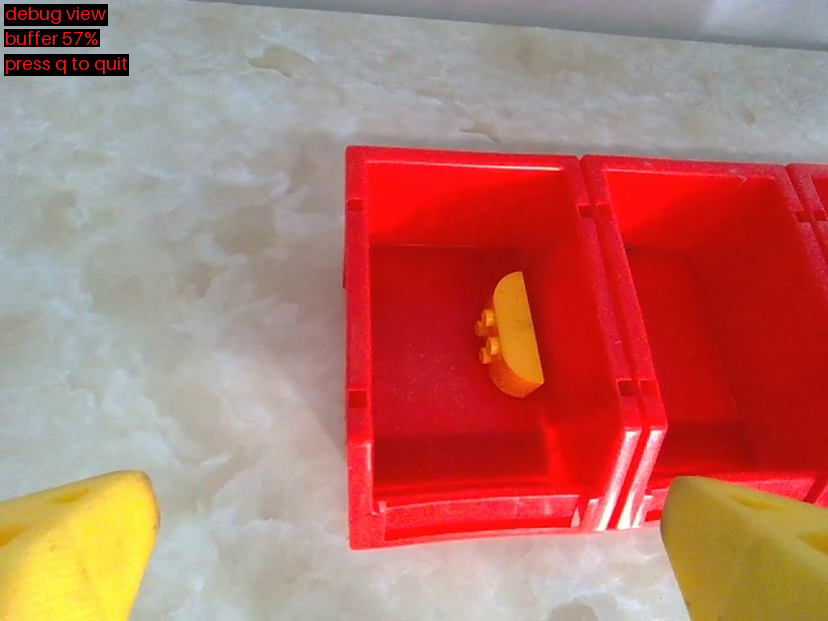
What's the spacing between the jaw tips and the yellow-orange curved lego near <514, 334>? approx 0.183 meters
